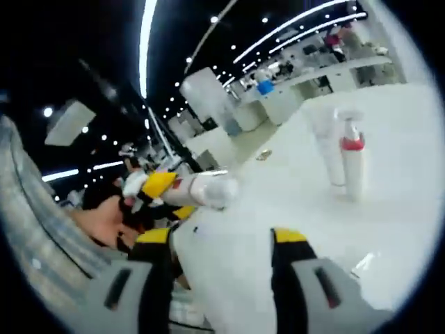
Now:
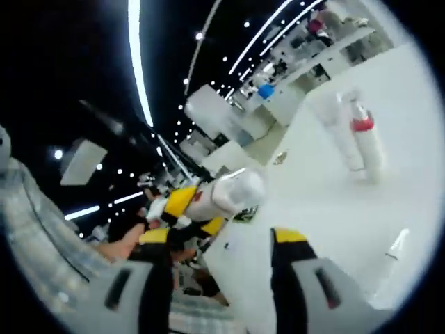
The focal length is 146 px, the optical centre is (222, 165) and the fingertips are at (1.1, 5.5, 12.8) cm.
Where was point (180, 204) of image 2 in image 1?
[158, 187]
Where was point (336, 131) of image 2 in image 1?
[325, 143]
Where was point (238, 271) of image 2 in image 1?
[204, 257]
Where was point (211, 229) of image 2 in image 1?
[181, 214]
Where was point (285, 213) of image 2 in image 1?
[258, 211]
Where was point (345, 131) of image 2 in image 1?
[334, 146]
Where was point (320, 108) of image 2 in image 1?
[315, 118]
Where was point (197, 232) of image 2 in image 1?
[168, 214]
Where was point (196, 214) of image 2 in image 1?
[171, 200]
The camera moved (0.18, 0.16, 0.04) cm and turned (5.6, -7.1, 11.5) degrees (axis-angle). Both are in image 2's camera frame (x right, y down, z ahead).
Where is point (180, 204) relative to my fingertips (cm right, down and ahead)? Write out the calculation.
Same point in image 1: (158, 187)
Lens distortion: small
Without the rotation = (158, 187) rotated by (-5.6, 7.1, -11.5) degrees = (184, 211)
Shift in y = 211 − 204 = 7 px, too small to triangulate
Depth ≈ 16.0 cm
Right of the camera ≈ -4.8 cm
Down from the camera ≈ 4.6 cm
Offset = (right, down, depth) − fingertips = (-4.8, 4.6, 16.0) − (1.1, 5.5, 12.8) = (-5.9, -0.9, 3.2) cm
Would the fingertips close on that exact spot? no
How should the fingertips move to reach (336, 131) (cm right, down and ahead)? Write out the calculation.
Same point in image 1: (325, 143)
Lens distortion: too large to triangulate
Depth ≈ 17.0 cm
Right of the camera ≈ 17.7 cm
Down from the camera ≈ -5.3 cm
Offset = (right, down, depth) − fingertips = (17.7, -5.3, 17.0) − (1.1, 5.5, 12.8) = (16.6, -10.8, 4.2) cm
Would the fingertips close on that exact spot? no
